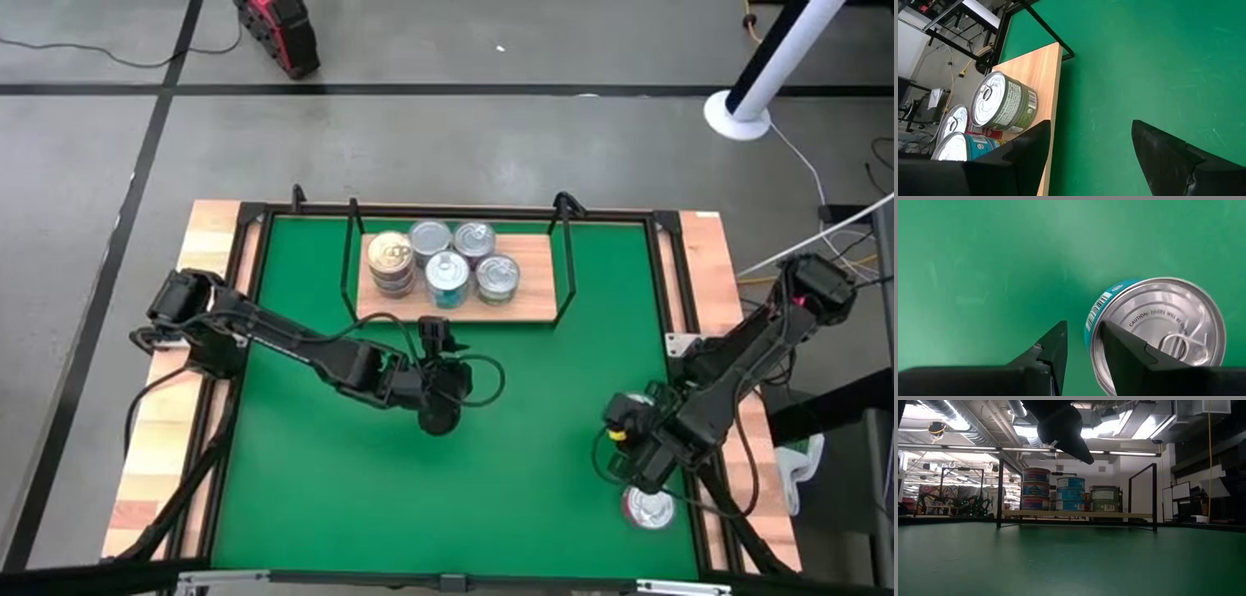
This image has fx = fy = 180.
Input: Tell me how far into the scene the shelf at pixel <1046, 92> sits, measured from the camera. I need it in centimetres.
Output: 28.2
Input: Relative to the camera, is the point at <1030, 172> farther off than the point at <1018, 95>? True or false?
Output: False.
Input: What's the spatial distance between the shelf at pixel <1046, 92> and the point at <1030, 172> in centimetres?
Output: 21.0
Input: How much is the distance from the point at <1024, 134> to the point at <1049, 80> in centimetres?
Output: 21.0
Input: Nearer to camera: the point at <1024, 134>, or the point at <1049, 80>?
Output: point at <1024, 134>
